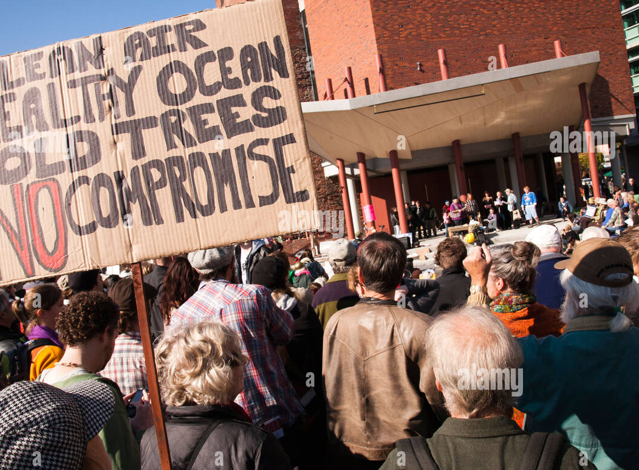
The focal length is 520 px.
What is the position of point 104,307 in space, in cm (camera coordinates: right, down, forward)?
(-107, 36, 255)

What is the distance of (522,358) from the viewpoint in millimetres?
1759

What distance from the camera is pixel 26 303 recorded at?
3893 millimetres

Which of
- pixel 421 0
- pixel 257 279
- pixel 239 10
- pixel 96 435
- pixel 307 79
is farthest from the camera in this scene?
pixel 307 79

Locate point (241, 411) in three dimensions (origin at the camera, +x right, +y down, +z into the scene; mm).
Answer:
(-325, 734, 2126)

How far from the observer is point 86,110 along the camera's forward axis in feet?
7.30

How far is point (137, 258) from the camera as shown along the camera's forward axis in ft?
7.00

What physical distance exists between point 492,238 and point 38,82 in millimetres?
18601

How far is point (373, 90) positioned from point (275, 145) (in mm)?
24854

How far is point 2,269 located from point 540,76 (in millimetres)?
19382

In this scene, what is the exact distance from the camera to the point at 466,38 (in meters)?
26.0

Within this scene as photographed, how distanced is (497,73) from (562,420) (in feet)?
59.0

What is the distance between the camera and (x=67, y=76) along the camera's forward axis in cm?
225

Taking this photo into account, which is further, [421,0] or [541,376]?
[421,0]

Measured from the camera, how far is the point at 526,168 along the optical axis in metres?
29.6

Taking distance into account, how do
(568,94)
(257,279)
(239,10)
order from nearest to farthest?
(239,10), (257,279), (568,94)

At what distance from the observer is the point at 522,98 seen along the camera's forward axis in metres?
20.1

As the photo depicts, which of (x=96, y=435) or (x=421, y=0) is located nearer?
(x=96, y=435)

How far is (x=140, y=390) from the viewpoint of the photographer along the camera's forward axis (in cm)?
281

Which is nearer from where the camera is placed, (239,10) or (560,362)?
(560,362)

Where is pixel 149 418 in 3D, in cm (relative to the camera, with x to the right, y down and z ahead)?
(-84, 91, 252)

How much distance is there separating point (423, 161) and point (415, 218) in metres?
4.29

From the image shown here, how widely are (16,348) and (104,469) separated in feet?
9.06
